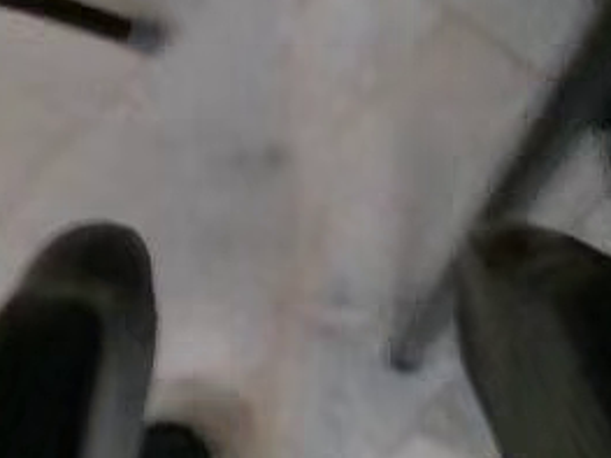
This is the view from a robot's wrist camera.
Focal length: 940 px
lens-to-point at (238, 219) distance (centimetres) = 67
depth of the point at (231, 410) (centimetres) = 66
the point at (417, 452) observed depth (centimetres) = 66
the point at (124, 456) depth estimate (centimetres) = 8
measured depth of the point at (205, 159) (centimetres) = 67
lens-to-point at (368, 419) distance (centimetres) = 66
sensor-to-point at (166, 63) distance (centimetres) = 67
est. distance the point at (368, 419) to the point at (205, 159) (centimetres) = 21
